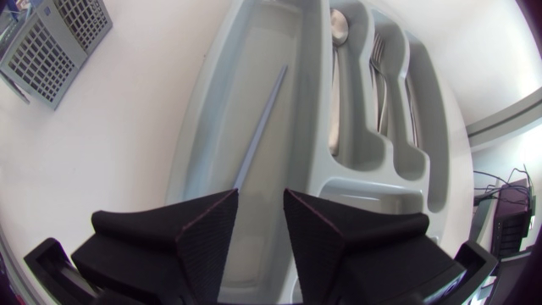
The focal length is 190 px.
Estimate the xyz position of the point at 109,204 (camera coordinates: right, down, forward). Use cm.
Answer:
(-13.6, 5.5, 12.4)

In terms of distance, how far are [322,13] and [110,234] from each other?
216 mm

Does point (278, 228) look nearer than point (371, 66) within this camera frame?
Yes

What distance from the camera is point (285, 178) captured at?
0.15m

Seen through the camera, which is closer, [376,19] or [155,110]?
[155,110]

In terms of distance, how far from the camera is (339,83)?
196mm

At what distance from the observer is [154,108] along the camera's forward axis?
153mm

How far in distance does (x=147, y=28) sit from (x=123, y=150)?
153 millimetres

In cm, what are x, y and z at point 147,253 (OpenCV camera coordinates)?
(-2.8, 2.7, 3.5)

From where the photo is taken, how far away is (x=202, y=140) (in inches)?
5.19

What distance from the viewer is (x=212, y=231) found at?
0.06m

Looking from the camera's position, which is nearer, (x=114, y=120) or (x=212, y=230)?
(x=212, y=230)

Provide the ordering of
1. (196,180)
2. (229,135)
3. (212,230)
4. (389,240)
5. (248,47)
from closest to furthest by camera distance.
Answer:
(389,240)
(212,230)
(196,180)
(229,135)
(248,47)

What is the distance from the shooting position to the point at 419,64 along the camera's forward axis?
201 millimetres

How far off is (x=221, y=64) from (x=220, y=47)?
0.049ft

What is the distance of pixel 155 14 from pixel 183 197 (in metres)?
0.24

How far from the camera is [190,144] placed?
109 millimetres

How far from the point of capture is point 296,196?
3.26 inches

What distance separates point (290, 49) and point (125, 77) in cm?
18.2

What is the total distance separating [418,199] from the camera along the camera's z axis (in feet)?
0.44

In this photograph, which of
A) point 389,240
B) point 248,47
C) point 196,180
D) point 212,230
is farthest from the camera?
point 248,47

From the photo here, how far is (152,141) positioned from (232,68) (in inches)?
3.93

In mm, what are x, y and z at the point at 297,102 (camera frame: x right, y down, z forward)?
(32, -37, 172)
